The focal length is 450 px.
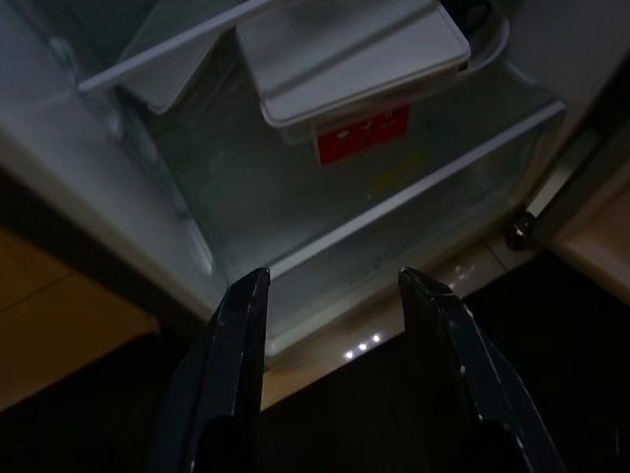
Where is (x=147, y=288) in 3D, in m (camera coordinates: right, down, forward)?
(-0.117, 0.036, 0.309)

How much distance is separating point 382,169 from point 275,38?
0.203 meters

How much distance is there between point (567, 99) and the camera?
1.777 feet

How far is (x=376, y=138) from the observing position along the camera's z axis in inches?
20.86

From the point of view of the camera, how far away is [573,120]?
0.552 m

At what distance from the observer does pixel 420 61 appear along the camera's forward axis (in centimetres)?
43.8

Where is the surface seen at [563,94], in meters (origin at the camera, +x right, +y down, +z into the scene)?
(0.306, -0.174, 0.543)

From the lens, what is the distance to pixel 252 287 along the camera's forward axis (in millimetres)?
95

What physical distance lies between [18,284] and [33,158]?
2.689 feet

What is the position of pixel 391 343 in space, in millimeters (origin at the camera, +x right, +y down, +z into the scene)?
(126, 177, 738)

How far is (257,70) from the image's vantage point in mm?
454

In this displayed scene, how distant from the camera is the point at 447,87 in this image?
46.7cm

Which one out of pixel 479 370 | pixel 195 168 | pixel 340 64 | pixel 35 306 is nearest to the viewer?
pixel 479 370

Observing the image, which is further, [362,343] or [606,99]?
[362,343]

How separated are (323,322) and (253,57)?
398 mm

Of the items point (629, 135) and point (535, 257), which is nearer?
point (629, 135)

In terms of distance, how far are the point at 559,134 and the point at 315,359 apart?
0.489m

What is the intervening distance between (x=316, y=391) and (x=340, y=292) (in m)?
0.164

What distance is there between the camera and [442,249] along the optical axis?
0.730 metres

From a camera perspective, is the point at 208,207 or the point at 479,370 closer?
the point at 479,370

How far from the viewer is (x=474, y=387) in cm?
7.0

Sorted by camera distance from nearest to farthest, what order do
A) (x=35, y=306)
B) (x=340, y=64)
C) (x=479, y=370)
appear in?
(x=479, y=370) → (x=340, y=64) → (x=35, y=306)

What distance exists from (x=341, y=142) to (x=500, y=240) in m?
0.446
